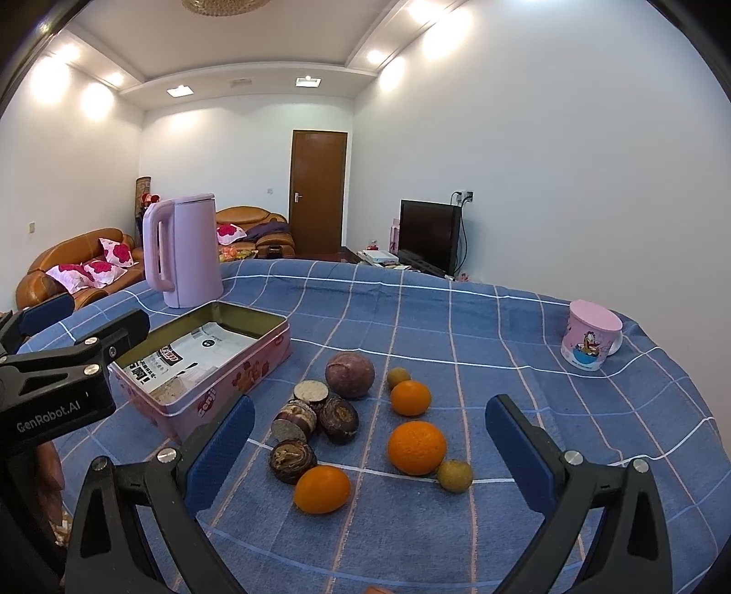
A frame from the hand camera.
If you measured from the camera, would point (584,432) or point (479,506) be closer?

point (479,506)

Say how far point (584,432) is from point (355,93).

483.3 cm

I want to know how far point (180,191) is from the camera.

327.8 cm

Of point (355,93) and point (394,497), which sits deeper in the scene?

point (355,93)

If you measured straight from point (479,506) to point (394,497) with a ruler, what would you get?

6.6 cm

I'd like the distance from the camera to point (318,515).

15.5 cm

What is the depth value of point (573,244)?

95.6 cm

